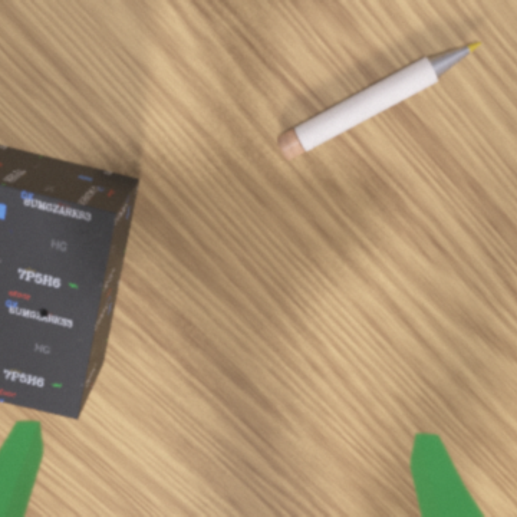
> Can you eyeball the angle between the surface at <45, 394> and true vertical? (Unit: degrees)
90 deg
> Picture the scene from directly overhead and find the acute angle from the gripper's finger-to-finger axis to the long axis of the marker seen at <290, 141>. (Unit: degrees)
32 deg
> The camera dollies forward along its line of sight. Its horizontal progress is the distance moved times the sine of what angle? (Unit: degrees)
21 deg
